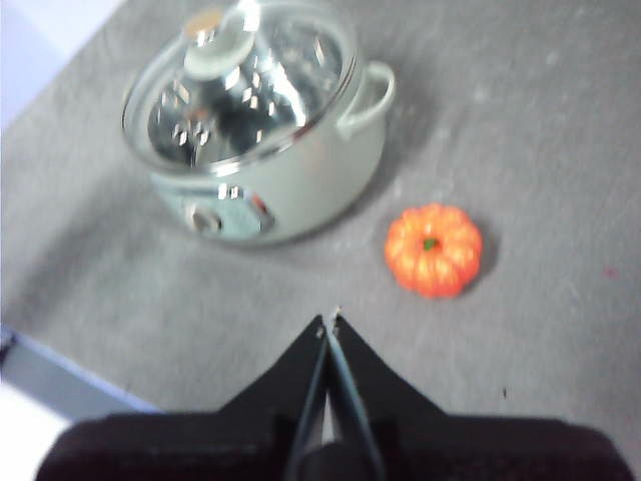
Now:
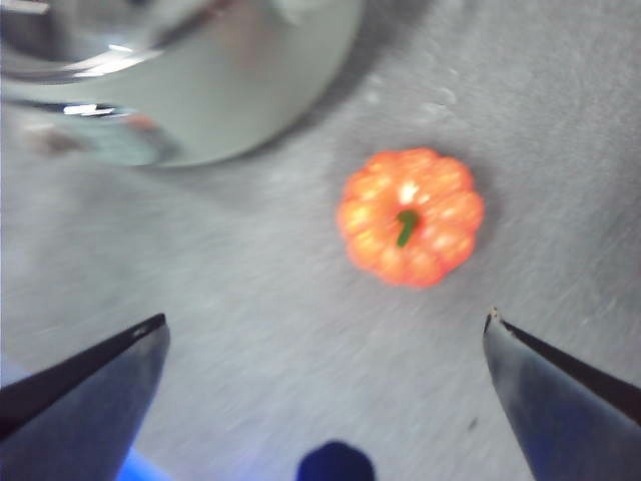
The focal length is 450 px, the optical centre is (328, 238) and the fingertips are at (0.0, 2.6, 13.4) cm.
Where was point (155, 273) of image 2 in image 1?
[256, 318]
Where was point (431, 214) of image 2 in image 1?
[445, 239]
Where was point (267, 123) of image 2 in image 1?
[331, 205]
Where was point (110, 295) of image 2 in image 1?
[222, 338]
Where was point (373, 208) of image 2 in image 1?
[406, 240]
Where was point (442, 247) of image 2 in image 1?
[457, 260]
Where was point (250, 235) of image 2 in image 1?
[322, 284]
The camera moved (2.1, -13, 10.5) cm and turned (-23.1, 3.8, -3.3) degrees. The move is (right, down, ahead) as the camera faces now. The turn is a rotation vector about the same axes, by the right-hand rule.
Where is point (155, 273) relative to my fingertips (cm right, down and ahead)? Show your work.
Match in image 1: (256, 318)
Lens distortion: small
Without the rotation = (256, 318) rotated by (23.1, -3.8, 3.3) degrees = (224, 128)
Disparity in y = 128 - 273 = -145 px
Pixels from centre = 128 - 238 = -110 px
Depth = (focal length * move down - pixels from centre * move ahead) / disparity = (450 * (-13) - (-110) * 10.5) / (-145) = (-5850 - (-1155)) / (-145) = -4695 / (-145) = 32.4 cm
Right of the camera ~ -12.3 cm
Down from the camera ~ 2.4 cm
From the fingertips = (right, down, depth) - fingertips = (-12.3, 2.4, 32.4) - (0.0, 2.6, 13.4) = (-12.3, -0.2, 19.0) cm
If I closed now, would that point be between the fingertips? no
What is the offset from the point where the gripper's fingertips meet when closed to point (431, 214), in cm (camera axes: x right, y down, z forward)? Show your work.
Match in image 1: (445, 239)
Lens distortion: small
Without the rotation = (445, 239) rotated by (23.1, -3.8, 3.3) degrees = (427, 55)
Disparity in y = 55 - 214 = -159 px
Pixels from centre = 55 - 238 = -183 px
Depth = (focal length * move down - pixels from centre * move ahead) / disparity = (450 * (-13) - (-183) * 10.5) / (-159) = (-5850 - (-1921.5)) / (-159) = -3928.5 / (-159) = 24.7 cm
Right of the camera = (x - centre x) * depth / focal length = (431 - 328) * 24.7 / 450 = 5.7 cm
Down from the camera = (y - centre y) * depth / focal length = (214 - 238) * 24.7 / 450 = -1.3 cm
From the fingertips = (right, down, depth) - fingertips = (5.7, -1.3, 24.7) - (0.0, 2.6, 13.4) = (5.7, -3.9, 11.3) cm
If I closed now, would that point be between the fingertips? no
